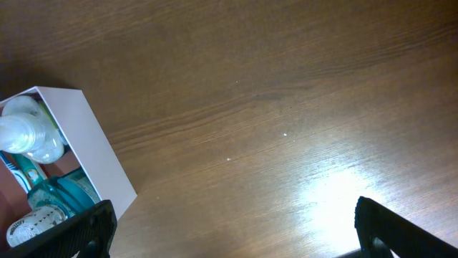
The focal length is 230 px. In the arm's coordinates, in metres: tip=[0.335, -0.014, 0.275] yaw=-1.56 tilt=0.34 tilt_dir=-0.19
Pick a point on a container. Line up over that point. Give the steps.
Container: pixel (101, 158)
Spot straight below the gripper: (216, 132)
Gap right in the picture ≈ -0.162 m
Gap up in the picture ≈ -0.029 m
Picture right, in the arm's axes = (cos(yaw), sin(yaw)) = (cos(-1.56), sin(-1.56)) = (0.011, -1.000)
Picture up, in the arm's axes = (-sin(yaw), cos(yaw)) = (1.000, 0.011)
Move = gap right · picture right + gap up · picture up = -0.162 · (0.011, -1.000) + (-0.029) · (1.000, 0.011) = (-0.031, 0.162) m
New position = tip + move = (0.335, -0.014) + (-0.031, 0.162) = (0.304, 0.148) m
Distance to move = √((-0.031)² + 0.162²) = 0.165 m
Lined up to begin with (within 0.02 m)? 0.165 ≥ 0.02, so no
